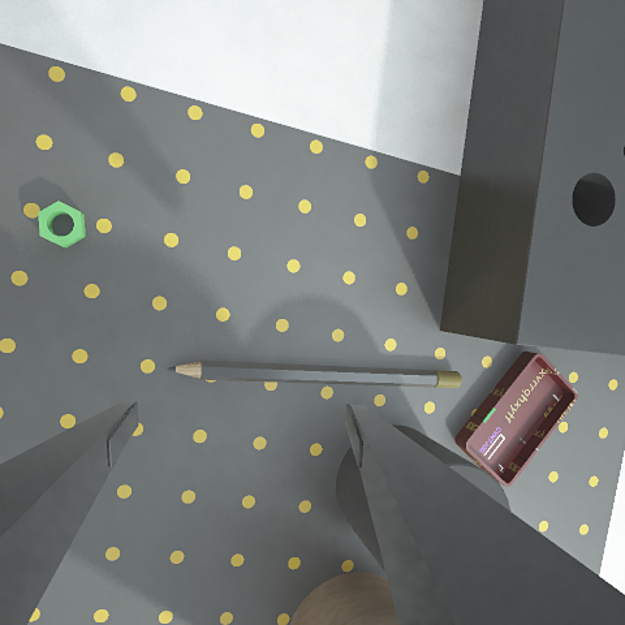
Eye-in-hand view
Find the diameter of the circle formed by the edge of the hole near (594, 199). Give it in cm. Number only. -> 2.2
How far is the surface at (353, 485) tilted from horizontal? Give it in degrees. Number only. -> 90
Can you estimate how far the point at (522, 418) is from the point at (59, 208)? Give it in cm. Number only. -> 25.3
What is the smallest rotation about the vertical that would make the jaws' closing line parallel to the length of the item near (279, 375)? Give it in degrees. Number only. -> 4
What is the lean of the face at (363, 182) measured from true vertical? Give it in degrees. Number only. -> 90
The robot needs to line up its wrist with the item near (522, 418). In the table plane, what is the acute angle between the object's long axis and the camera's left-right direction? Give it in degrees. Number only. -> 47
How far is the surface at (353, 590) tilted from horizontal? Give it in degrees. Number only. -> 83
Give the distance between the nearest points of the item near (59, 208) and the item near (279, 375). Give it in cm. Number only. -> 6.6
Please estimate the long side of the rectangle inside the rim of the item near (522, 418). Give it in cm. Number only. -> 6.2
